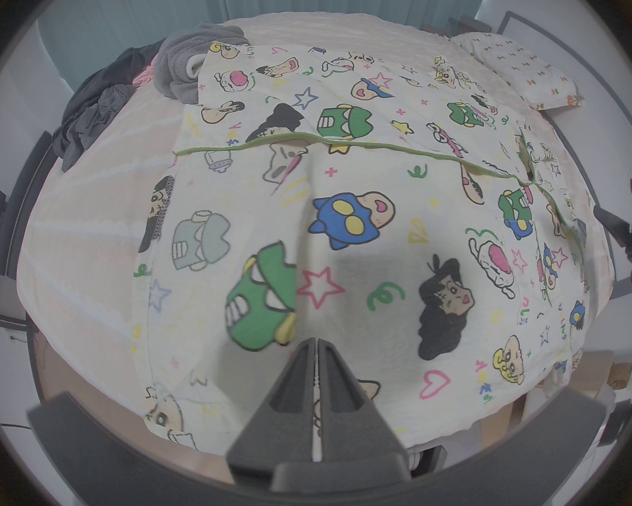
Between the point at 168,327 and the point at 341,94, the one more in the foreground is the point at 168,327.
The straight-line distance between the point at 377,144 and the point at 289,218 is 9 cm.
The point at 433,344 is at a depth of 9 cm.
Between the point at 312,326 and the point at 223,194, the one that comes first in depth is the point at 312,326.
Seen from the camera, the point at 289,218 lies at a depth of 10 cm.
